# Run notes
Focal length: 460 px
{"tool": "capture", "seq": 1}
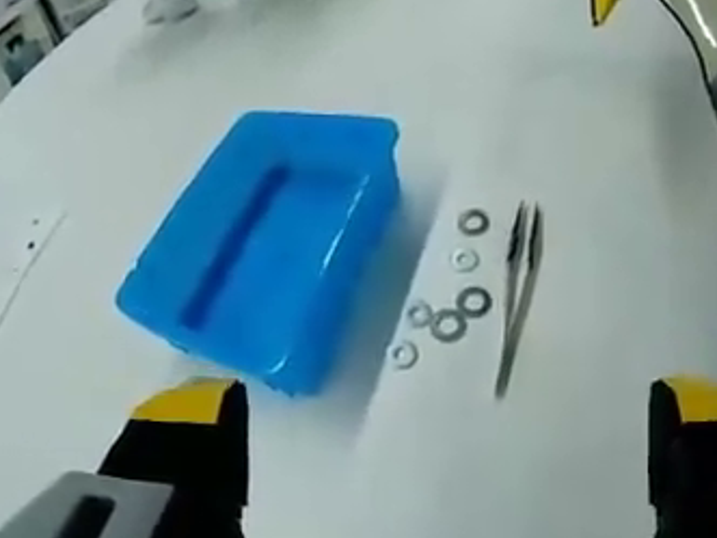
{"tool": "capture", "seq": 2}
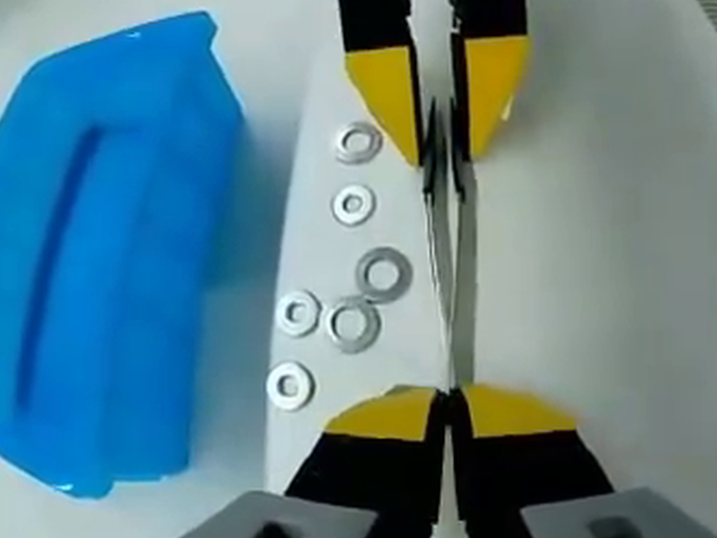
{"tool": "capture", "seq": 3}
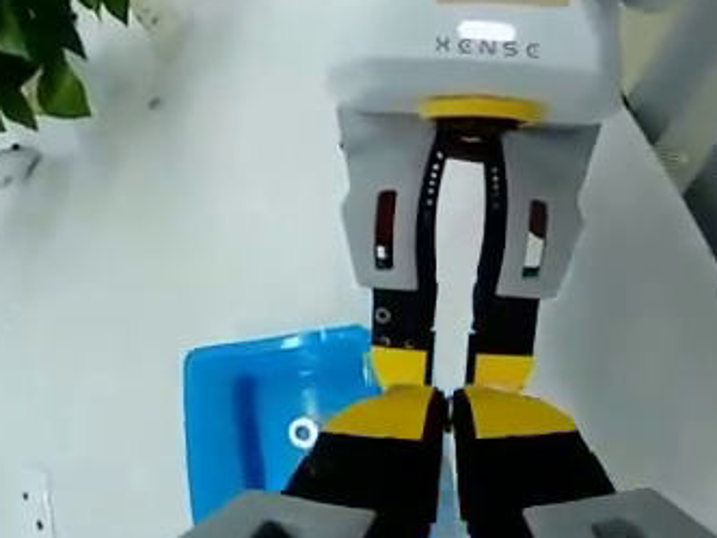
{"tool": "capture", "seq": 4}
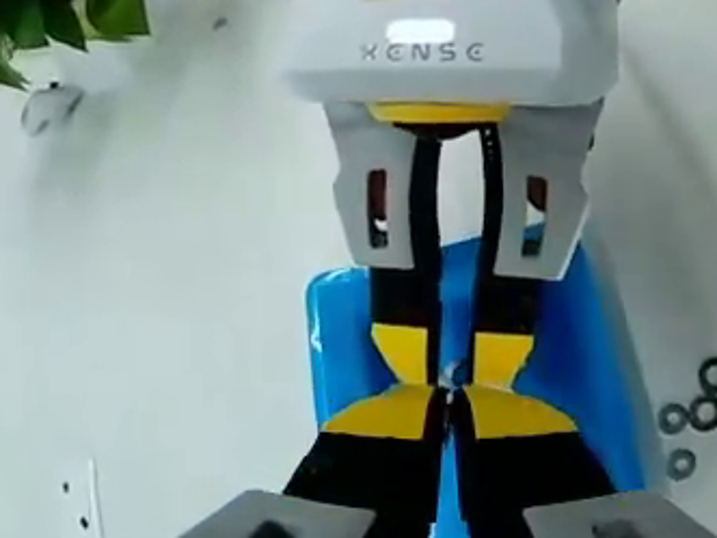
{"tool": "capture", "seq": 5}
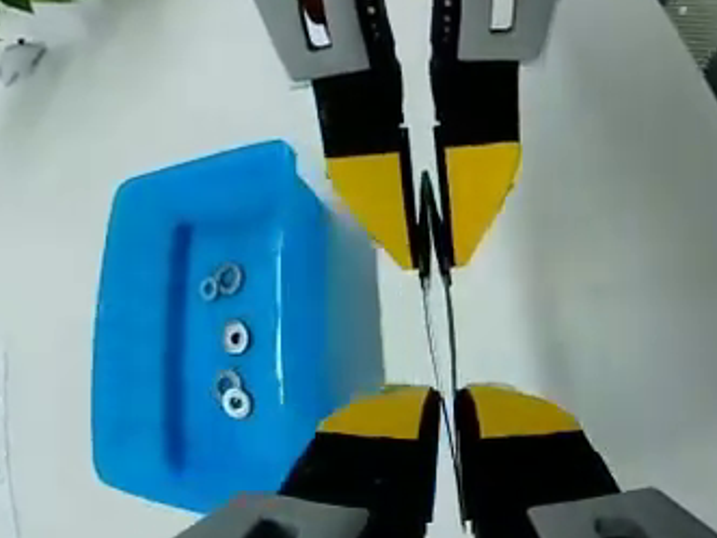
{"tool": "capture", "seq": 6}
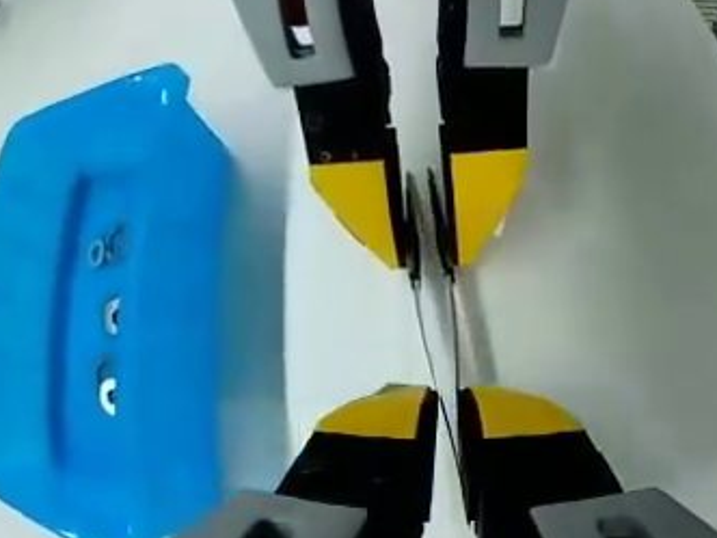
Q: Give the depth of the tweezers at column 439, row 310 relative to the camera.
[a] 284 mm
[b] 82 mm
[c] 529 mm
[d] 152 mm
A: d
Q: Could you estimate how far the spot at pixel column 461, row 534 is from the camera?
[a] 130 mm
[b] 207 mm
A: a
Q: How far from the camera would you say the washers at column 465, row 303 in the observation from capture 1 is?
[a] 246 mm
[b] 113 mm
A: a
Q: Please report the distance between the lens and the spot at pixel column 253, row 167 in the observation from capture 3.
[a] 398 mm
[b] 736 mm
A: a
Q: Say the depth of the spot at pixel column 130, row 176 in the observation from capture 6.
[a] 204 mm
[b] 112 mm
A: a
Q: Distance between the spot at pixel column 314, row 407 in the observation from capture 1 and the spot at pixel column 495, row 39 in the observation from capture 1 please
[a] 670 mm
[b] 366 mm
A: b
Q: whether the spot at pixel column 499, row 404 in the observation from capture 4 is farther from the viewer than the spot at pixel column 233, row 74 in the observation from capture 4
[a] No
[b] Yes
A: a
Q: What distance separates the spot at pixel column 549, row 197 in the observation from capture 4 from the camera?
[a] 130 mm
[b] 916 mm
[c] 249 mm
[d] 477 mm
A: a
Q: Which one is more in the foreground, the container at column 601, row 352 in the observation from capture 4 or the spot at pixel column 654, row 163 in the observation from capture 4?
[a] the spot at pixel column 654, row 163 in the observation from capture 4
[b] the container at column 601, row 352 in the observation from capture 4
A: b
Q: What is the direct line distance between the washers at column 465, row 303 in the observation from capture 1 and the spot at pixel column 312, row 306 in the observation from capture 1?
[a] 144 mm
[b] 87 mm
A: b
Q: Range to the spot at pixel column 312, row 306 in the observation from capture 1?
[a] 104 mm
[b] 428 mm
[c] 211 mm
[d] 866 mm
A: c
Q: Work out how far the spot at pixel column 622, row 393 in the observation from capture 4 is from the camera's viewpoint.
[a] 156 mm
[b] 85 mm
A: a
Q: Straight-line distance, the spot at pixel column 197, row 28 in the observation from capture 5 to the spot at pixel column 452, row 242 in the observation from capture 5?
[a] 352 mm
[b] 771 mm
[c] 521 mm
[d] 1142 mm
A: a
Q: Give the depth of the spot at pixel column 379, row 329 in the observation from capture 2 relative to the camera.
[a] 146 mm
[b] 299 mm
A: a
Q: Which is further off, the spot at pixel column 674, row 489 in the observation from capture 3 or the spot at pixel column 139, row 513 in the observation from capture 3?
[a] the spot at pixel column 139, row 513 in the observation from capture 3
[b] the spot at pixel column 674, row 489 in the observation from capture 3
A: a
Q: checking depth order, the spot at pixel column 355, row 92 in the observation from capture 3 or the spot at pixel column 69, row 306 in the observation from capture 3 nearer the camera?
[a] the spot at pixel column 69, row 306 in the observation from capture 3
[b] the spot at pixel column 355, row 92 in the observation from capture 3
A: b
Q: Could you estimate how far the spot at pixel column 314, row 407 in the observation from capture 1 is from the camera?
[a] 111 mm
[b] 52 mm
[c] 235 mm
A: c
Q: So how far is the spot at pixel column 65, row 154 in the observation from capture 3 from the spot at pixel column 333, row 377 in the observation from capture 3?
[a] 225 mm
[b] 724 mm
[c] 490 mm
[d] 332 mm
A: c
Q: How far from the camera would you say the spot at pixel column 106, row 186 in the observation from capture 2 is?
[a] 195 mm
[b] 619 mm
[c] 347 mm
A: a
